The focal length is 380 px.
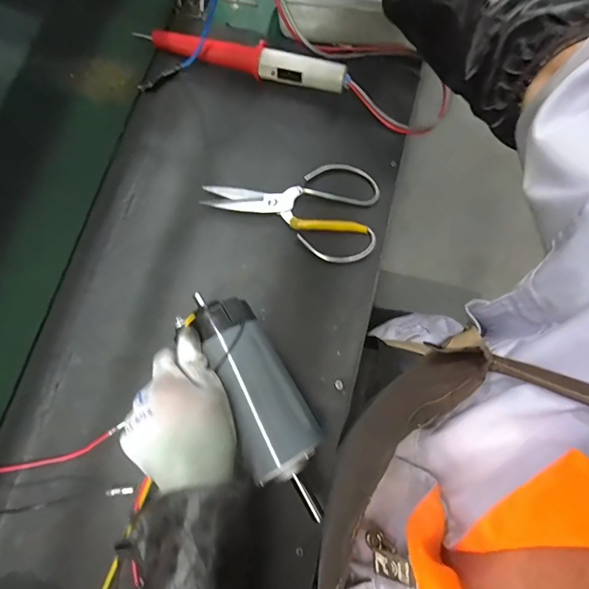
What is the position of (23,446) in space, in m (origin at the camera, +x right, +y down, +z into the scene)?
(-0.274, 0.154, 0.380)

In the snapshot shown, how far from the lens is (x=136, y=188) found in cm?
45.5

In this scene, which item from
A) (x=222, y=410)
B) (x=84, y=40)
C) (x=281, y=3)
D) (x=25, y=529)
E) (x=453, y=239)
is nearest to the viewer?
(x=222, y=410)

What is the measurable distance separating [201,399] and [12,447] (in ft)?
0.793

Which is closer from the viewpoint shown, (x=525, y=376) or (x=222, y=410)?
(x=525, y=376)

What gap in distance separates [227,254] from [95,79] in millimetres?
299

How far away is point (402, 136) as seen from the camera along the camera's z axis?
470mm

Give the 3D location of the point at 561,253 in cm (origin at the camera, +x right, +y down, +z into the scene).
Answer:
(14.1, -2.2, 19.8)

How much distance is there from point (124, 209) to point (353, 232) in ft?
0.907

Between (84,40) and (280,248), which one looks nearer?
(280,248)

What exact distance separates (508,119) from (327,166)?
0.192 meters

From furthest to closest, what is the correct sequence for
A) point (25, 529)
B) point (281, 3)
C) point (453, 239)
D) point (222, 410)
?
point (453, 239) → point (281, 3) → point (25, 529) → point (222, 410)

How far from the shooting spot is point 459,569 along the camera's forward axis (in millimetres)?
185

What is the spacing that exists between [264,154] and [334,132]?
0.091 metres

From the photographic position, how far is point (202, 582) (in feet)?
0.798

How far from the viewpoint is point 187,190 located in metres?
0.446

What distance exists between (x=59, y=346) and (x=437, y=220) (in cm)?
106.6

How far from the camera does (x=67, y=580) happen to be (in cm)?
35.0

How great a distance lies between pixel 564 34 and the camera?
280 millimetres

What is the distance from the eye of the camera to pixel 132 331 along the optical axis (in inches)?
16.48

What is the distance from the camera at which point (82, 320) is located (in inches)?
16.50

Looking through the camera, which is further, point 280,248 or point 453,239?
point 453,239

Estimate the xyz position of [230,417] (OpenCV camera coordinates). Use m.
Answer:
(-0.052, 0.099, 0.303)
